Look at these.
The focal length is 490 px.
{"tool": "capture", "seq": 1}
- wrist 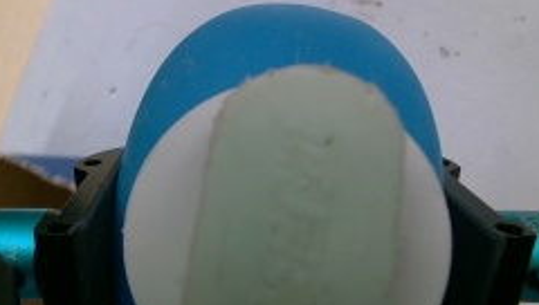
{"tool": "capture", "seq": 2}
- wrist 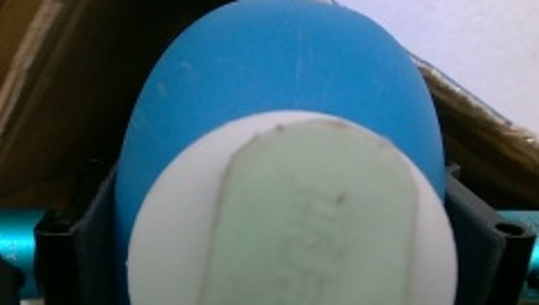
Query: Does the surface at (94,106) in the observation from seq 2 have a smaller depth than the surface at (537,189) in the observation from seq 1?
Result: yes
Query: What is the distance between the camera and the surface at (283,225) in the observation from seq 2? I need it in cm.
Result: 6 cm
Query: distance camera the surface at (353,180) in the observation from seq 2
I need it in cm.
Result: 6 cm
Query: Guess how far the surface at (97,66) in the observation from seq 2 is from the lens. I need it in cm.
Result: 16 cm
